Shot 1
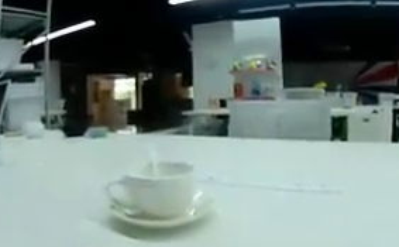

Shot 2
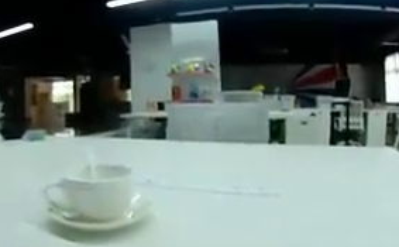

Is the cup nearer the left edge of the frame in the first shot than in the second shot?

No.

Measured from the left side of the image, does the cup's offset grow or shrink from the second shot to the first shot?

Grow.

